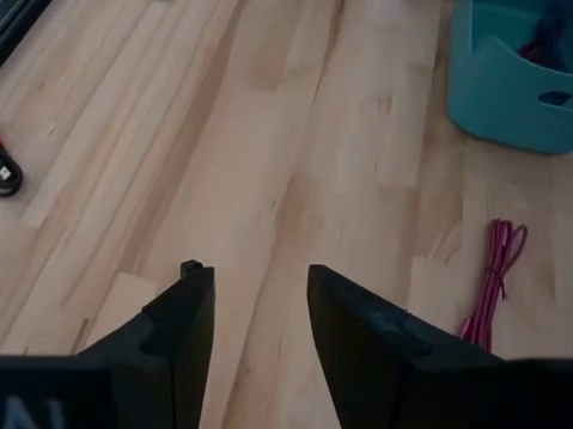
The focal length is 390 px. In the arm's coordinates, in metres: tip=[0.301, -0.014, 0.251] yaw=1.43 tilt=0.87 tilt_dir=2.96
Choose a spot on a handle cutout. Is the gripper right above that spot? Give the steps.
Handle cutout: at (571, 100)
Where the gripper would land: (233, 388)
Error right in the picture ≈ 0.329 m
Error up in the picture ≈ 0.247 m
Picture right, in the arm's axes = (cos(yaw), sin(yaw)) = (cos(1.43), sin(1.43)) = (0.140, 0.990)
Picture up, in the arm's axes = (-sin(yaw), cos(yaw)) = (-0.990, 0.140)
Move = error right × picture right + error up × picture up = 0.329 × (0.140, 0.990) + 0.247 × (-0.990, 0.140) = (-0.198, 0.360) m
Goal = tip + move = (0.301, -0.014) + (-0.198, 0.360) = (0.103, 0.346) m
Distance to move = √((-0.198)² + 0.360²) = 0.411 m
Lined up (within 0.02 m)? 0.411 ≥ 0.02, so no
